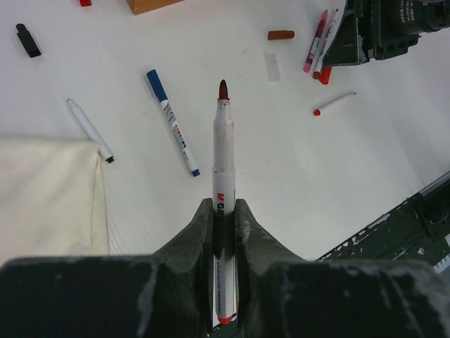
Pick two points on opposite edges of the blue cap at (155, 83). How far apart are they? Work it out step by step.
True size ≈ 3.7 cm
Edge pixels: (150, 71), (162, 100)
Apparent size = √((162 − 150)² + (100 − 71)²) = 31 px
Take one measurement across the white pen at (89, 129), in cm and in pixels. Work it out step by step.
True size ≈ 8.5 cm
Edge pixels: (69, 98), (112, 162)
Apparent size = √((112 − 69)² + (162 − 98)²) = 77 px
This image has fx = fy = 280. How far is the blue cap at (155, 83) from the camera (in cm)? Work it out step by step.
Depth = focal length × true size ÷ apparent size = 280 × 3.7 ÷ 31 = 33.4 cm
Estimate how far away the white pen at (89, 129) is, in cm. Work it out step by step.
Depth = focal length × true size ÷ apparent size = 280 × 8.5 ÷ 77 = 30.9 cm
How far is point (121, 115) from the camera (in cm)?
32.1
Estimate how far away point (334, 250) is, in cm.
38.5
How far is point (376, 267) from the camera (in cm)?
3.3
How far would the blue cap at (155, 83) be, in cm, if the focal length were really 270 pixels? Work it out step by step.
Depth = focal length × true size ÷ apparent size = 270 × 3.7 ÷ 31 = 32.2 cm
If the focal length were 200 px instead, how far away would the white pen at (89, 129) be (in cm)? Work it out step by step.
Depth = focal length × true size ÷ apparent size = 200 × 8.5 ÷ 77 = 22.1 cm
